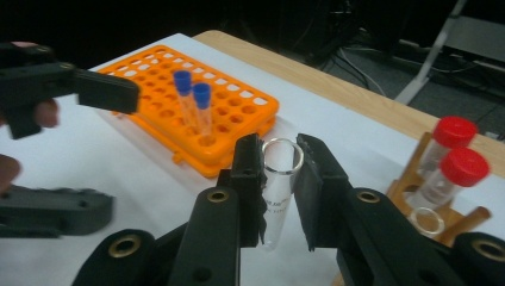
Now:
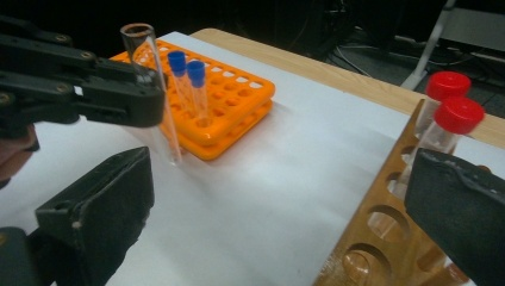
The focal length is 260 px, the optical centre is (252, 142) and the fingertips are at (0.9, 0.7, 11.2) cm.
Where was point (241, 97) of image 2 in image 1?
[245, 114]
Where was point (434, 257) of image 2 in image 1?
out of view
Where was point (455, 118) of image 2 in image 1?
[461, 171]
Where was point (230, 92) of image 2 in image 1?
[235, 107]
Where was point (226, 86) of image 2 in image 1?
[231, 101]
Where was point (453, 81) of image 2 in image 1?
[459, 128]
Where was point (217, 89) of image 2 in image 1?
[222, 104]
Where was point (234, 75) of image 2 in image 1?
[238, 89]
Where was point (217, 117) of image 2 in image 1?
[221, 133]
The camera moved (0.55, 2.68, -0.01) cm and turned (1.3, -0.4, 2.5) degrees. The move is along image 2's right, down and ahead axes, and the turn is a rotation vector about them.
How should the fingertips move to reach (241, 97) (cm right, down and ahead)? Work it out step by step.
In image 1: (245, 114)
Lens distortion: small
Without the rotation = (245, 114) rotated by (-1.3, 0.4, -2.5) degrees = (246, 120)
Parallax in y = 120 - 97 = 23 px
Pixels from centre = 120 - 142 = -22 px
Depth = (focal length · move down - pixels from centre · move ahead) / parallax = (260 · 2.68 - (-22) · (-0.01)) / 23 = (696.8 - 0.22) / 23 = 696.58 / 23 = 30.3 cm
Right of the camera = (x - centre x) · depth / focal length = (241 - 252) · 30.3 / 260 = -1.3 cm
Down from the camera = (y - centre y) · depth / focal length = (97 - 142) · 30.3 / 260 = -5.2 cm
Offset = (right, down, depth) - fingertips = (-1.3, -5.2, 30.3) - (0.9, 0.7, 11.2) = (-2.2, -5.9, 19.1) cm
Between the fingers? no
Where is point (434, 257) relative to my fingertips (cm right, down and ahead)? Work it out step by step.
In image 1: out of view, so can't triangulate
Estimated depth ≈ 13.4 cm
Right of the camera = (x - centre x) · depth / focal length = (434 - 252) · 13.4 / 260 = 9.4 cm
Down from the camera = (y - centre y) · depth / focal length = (257 - 142) · 13.4 / 260 = 5.9 cm
Offset = (right, down, depth) - fingertips = (9.4, 5.9, 13.4) - (0.9, 0.7, 11.2) = (8.5, 5.2, 2.2) cm
Between the fingers? no
